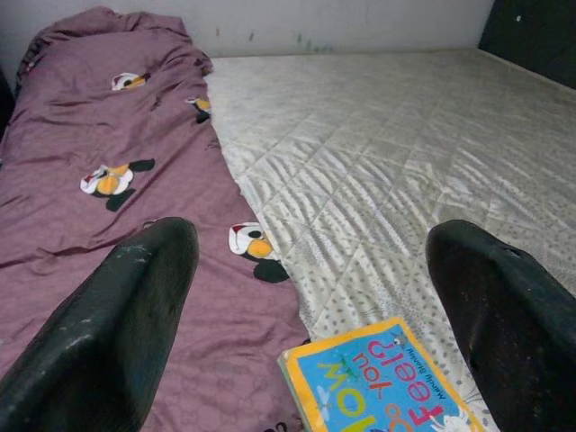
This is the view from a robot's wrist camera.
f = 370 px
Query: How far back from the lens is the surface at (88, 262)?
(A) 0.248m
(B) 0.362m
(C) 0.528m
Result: (C) 0.528m
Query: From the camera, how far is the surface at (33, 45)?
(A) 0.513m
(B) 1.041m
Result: (B) 1.041m
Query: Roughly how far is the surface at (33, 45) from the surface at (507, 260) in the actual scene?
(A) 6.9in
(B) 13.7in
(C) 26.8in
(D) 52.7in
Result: (D) 52.7in
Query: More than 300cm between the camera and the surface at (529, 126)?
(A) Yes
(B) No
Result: (B) No
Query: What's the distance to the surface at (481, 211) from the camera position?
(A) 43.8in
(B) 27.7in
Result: (B) 27.7in
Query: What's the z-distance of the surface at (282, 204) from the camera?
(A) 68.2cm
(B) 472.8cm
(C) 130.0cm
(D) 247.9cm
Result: (A) 68.2cm
